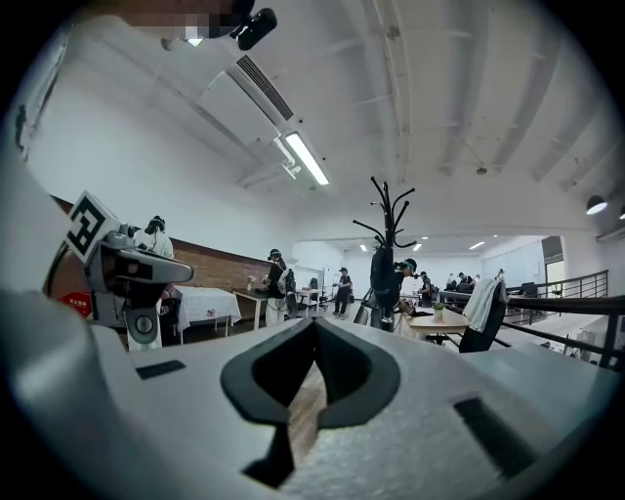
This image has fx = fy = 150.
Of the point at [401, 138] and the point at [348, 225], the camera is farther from the point at [348, 225].
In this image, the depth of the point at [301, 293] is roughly 13.5 feet.
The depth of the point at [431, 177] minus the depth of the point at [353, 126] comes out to 2.5 feet.
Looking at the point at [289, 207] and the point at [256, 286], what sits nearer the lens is the point at [256, 286].
